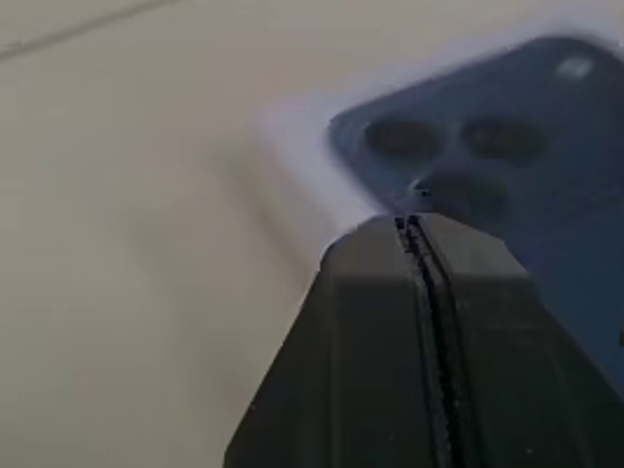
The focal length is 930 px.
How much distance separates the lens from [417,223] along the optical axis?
0.290 feet

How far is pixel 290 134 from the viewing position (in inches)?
8.03

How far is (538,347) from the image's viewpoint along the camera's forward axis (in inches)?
2.75

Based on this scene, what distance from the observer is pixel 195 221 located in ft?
0.64

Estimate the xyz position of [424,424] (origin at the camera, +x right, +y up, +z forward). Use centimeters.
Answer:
(0.8, -1.3, 6.3)

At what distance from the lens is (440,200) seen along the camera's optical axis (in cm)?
17.6

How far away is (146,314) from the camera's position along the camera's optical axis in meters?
0.17

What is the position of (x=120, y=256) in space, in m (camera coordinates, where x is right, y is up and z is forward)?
(-0.038, -0.004, 0.185)

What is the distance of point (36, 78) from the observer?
229 mm

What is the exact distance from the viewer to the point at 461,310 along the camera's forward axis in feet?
0.24

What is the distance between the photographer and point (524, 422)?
6.5 cm

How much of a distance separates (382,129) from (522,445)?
0.467 feet

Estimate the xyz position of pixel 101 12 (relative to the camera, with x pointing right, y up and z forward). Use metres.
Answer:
(-0.060, 0.064, 0.262)
